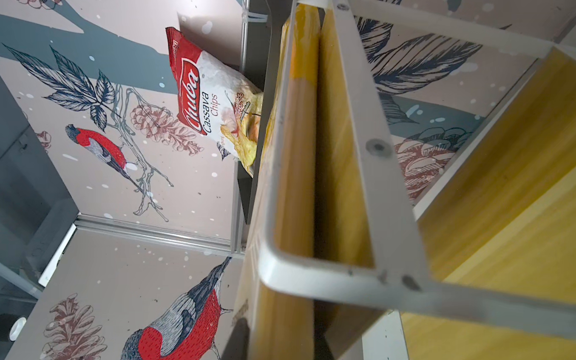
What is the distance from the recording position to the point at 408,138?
1.944 ft

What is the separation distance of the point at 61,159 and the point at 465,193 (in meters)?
0.905

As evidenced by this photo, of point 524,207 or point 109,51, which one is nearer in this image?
point 524,207

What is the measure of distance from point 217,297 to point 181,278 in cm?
12.9

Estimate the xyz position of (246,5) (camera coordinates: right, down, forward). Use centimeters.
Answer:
(-5.6, -21.9, 37.2)

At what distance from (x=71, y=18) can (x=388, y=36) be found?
53.3 cm

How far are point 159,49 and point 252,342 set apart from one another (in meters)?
0.545

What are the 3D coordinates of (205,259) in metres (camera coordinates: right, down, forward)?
(-0.277, 0.246, 0.954)

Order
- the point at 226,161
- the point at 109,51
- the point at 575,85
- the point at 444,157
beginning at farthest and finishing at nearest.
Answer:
the point at 226,161, the point at 444,157, the point at 109,51, the point at 575,85

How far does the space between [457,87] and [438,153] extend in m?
0.146

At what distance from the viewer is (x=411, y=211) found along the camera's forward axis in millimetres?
69

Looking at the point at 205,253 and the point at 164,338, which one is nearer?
the point at 164,338

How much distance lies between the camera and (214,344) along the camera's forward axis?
82.8 centimetres

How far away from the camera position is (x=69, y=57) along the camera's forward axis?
52.3 cm

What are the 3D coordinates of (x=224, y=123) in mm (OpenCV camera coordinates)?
(-106, -89, 472)

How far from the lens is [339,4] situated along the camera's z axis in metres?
0.175

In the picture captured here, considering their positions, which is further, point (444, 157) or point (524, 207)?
point (444, 157)

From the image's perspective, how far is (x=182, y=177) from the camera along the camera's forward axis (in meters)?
0.756

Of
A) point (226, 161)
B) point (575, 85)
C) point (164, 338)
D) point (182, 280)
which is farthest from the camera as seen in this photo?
point (182, 280)

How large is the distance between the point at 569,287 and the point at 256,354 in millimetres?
220

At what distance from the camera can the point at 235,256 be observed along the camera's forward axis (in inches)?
38.50

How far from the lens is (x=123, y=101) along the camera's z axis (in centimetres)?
59.0

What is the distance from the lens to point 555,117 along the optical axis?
0.210 metres
